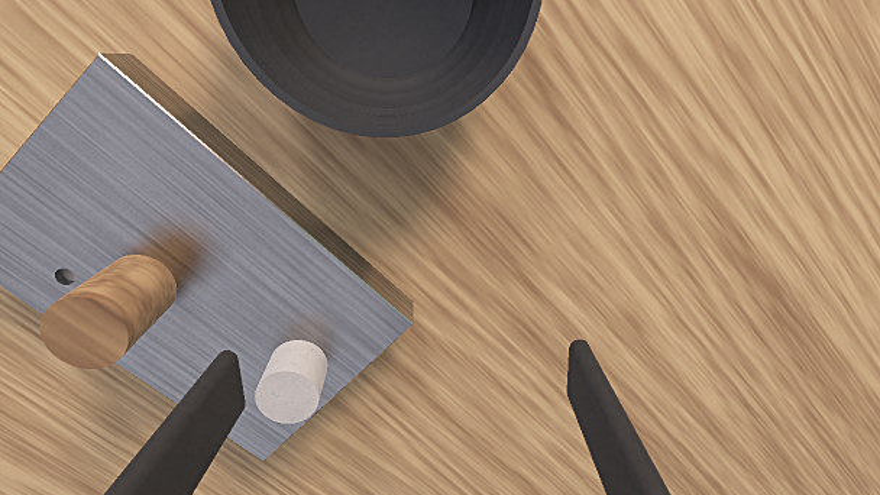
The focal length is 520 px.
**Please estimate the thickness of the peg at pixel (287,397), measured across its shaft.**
about 0.8 inches

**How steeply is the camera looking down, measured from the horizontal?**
about 70 degrees

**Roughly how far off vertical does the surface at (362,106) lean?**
about 23 degrees

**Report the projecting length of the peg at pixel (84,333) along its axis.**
about 1.3 inches

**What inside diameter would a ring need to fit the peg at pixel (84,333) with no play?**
about 0.9 inches

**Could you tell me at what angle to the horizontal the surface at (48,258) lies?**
about 0 degrees

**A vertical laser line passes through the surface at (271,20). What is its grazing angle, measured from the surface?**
about 29 degrees

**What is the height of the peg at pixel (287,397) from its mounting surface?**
about 0.8 inches

